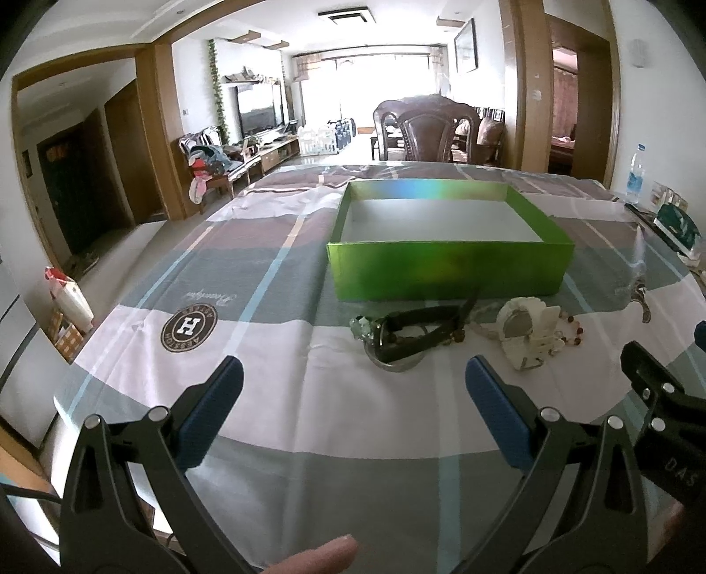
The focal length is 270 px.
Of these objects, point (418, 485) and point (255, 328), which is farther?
point (255, 328)

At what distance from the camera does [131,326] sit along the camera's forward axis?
0.282 m

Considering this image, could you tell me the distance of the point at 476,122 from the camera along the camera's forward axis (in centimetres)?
90.9

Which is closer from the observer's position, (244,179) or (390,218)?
(390,218)

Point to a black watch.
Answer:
[412, 331]

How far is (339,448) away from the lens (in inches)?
6.71

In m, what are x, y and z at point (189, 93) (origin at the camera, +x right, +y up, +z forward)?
(-2.083, 2.369, 2.369)

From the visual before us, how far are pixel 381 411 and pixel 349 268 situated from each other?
0.140m

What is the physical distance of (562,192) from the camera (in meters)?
0.565

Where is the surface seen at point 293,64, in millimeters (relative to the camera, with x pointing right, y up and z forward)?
(-1327, 4771, 4511)

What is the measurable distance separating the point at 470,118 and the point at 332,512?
123.8 centimetres

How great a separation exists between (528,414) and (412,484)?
4.94 inches

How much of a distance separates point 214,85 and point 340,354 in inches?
167.03

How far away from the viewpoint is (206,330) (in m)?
0.277

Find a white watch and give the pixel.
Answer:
(527, 331)

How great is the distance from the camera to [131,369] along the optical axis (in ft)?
0.735

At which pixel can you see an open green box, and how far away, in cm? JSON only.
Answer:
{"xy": [447, 267], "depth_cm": 25.9}

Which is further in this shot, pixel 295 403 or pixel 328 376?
pixel 328 376

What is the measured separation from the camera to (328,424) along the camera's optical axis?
0.615ft

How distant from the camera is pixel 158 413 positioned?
0.060 m
